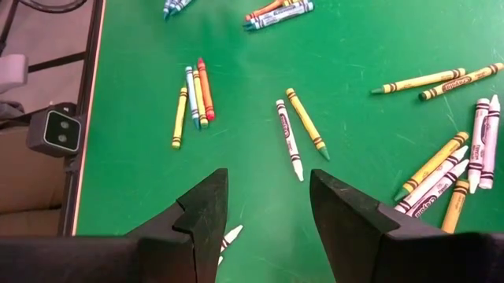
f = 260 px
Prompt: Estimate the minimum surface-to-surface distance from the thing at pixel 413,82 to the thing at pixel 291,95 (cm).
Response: 7.1 centimetres

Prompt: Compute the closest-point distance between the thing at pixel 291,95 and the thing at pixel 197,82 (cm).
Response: 9.5 centimetres

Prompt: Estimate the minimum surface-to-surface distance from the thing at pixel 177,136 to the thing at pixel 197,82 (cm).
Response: 1.1 centimetres

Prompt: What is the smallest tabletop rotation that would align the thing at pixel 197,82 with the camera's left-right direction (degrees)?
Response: 77 degrees

